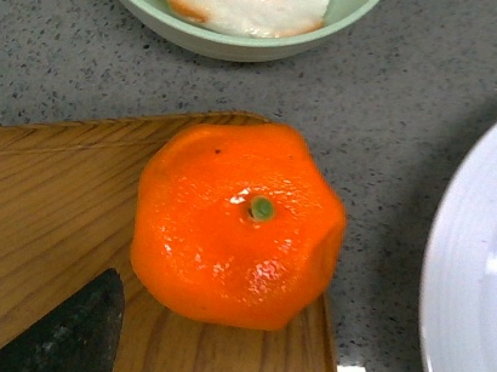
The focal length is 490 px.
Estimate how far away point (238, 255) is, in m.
0.14
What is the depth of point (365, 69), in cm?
23.9
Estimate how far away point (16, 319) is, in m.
0.18
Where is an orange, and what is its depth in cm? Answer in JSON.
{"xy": [240, 223], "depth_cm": 14.4}
